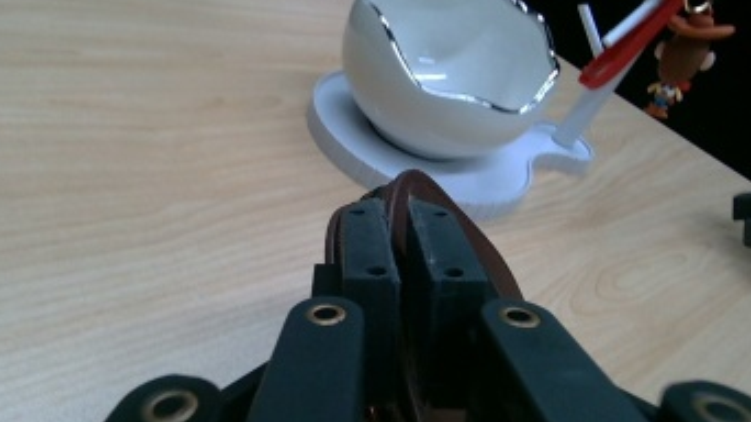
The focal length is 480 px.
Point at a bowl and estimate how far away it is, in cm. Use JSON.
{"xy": [451, 69], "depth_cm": 35.5}
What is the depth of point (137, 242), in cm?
21.0
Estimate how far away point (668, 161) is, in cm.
50.1
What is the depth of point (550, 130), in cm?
42.0
